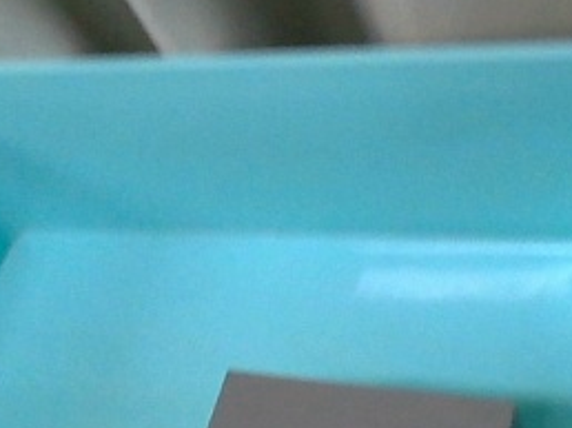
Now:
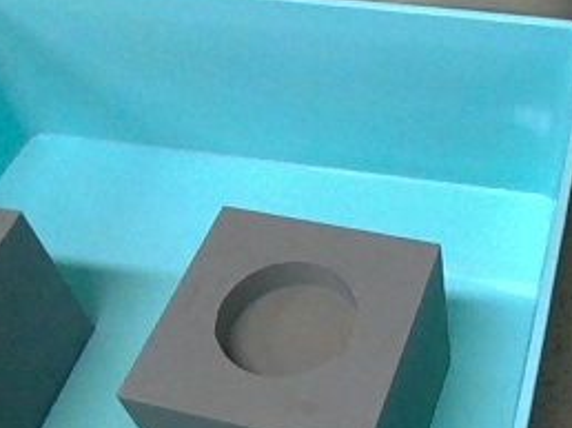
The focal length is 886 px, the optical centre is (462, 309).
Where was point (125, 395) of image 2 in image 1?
out of view
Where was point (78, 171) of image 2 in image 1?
[73, 276]
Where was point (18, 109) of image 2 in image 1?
out of view
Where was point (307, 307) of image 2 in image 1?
out of view
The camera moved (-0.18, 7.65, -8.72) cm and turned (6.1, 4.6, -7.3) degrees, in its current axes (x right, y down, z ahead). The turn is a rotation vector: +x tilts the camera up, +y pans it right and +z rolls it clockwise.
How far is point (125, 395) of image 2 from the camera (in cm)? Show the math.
In image 1: out of view, so can't triangulate
Depth: about 29.5 cm
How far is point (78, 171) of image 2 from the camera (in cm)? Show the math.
In image 1: (73, 276)
Lens distortion: small
Without the rotation = (73, 276) rotated by (-6.1, -4.6, 7.3) degrees = (-13, 315)
Disparity in y = 315 - 171 = 144 px
Pixels from centre = 315 - 309 = 6 px
Depth = (focal length * move down - pixels from centre * move ahead) / disparity = (886 * 7.65 - 6 * (-8.72)) / 144 = (6777.9 - (-52.32)) / 144 = 6830.22 / 144 = 47.4 cm
